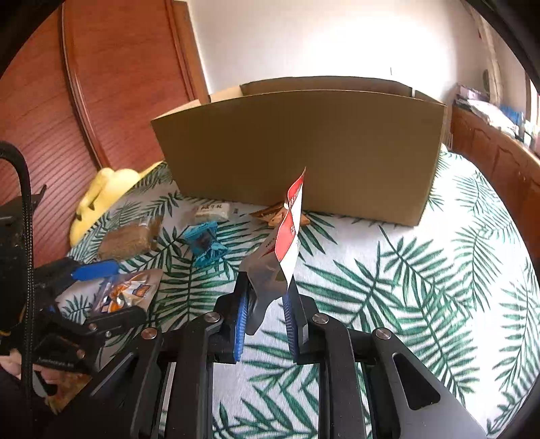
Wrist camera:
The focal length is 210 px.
**Judge whether the red-and-white foil snack pouch at 287,243 lies more than 160 mm away from the camera.**
no

**Is the spot at pixel 421,111 further back in the scene than the open brown cardboard box at 304,152?**
no

**The spot at pixel 235,365 and the red-and-white foil snack pouch at 287,243: distance? In millimeters, please. Number only.**
92

**is the spot at pixel 211,125 behind the palm-leaf print tablecloth at 422,287 depth-wise**
yes

